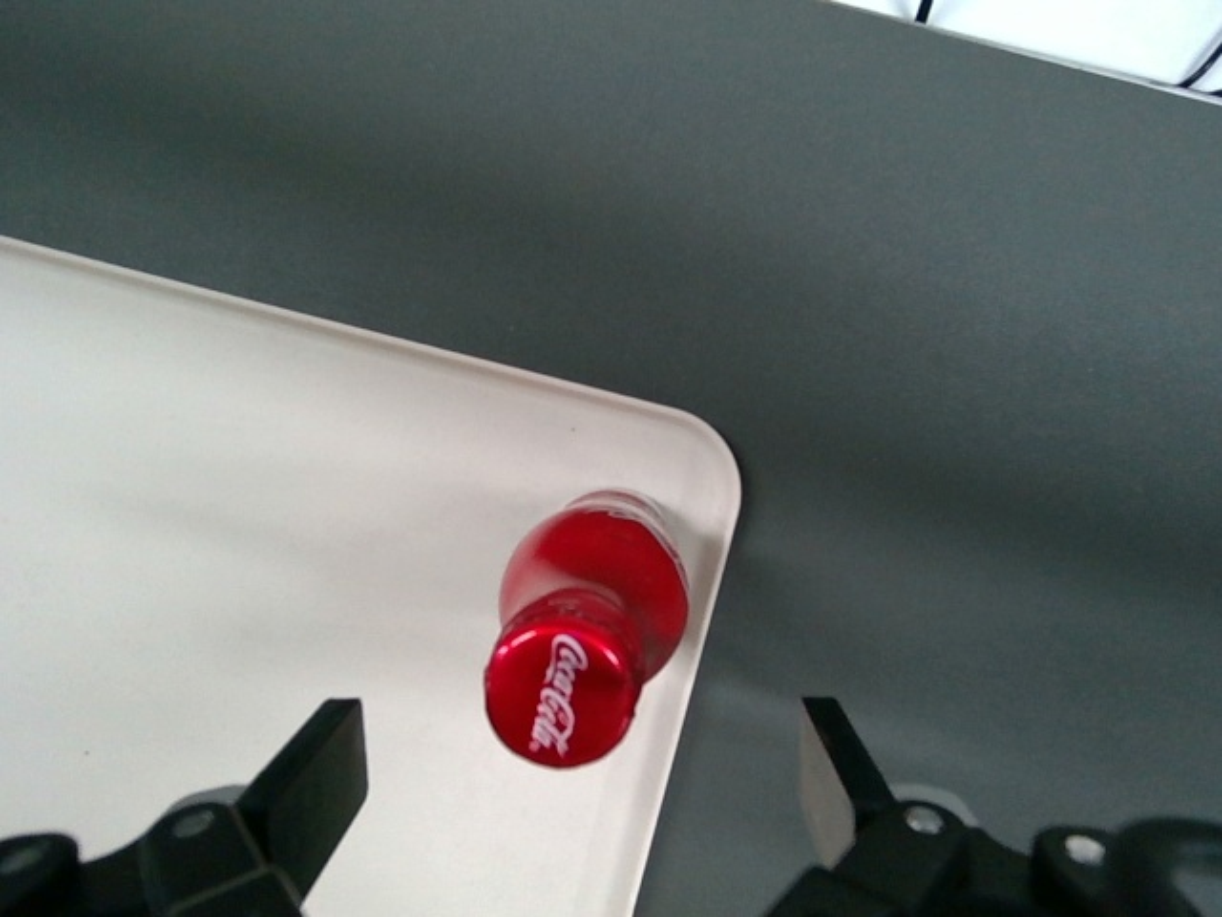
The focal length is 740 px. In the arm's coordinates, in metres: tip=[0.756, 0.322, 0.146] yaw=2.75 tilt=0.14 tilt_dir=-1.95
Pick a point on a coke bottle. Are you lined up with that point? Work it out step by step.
Coke bottle: at (583, 640)
Spot straight below the gripper: (573, 712)
Offset right in the image ≈ 0.004 m
Offset up in the image ≈ 0.020 m
Image right, in the arm's axes = (cos(yaw), sin(yaw)) = (cos(2.75), sin(2.75)) = (-0.924, 0.382)
Image up, in the arm's axes = (-sin(yaw), cos(yaw)) = (-0.382, -0.924)
Move = offset right * image right + offset up * image up = 0.004 * (-0.924, 0.382) + 0.020 * (-0.382, -0.924) = (-0.011, -0.017) m
Goal = tip + move = (0.756, 0.322) + (-0.011, -0.017) = (0.745, 0.305) m
Distance to move = sqrt((-0.011)^2 + (-0.017)^2) = 0.02025 m
Lined up (within 0.02 m)? 0.02025 >= 0.02, so no
